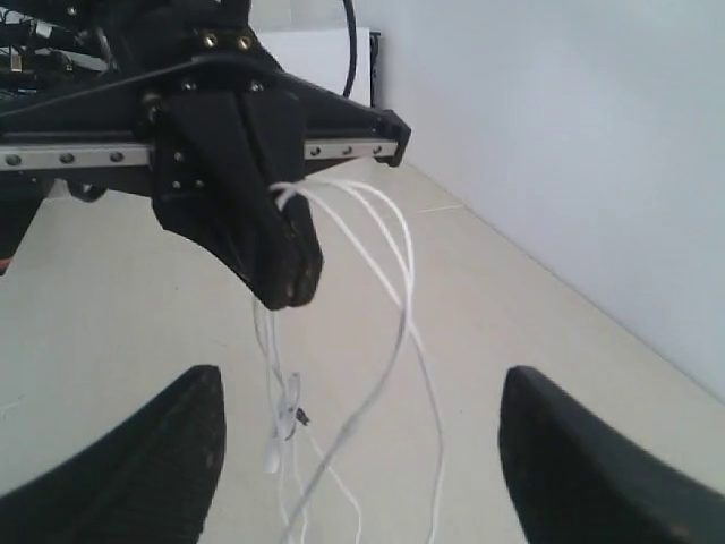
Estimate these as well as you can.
Measured from the camera, the closer of the spot at pixel (x=193, y=170) and the spot at pixel (x=487, y=70) is the spot at pixel (x=193, y=170).
The nearer to the camera, of the spot at pixel (x=642, y=227) and the spot at pixel (x=284, y=317), is the spot at pixel (x=642, y=227).
Measured from the camera, the spot at pixel (x=150, y=422) is 0.090 m away.
The distance between the lens and the spot at pixel (x=570, y=241) is 0.688 m.
The spot at pixel (x=701, y=299) sits 0.517 m from the camera.
The 3D distance between the spot at pixel (x=150, y=422) and the spot at pixel (x=193, y=170) comes to 0.104 m.
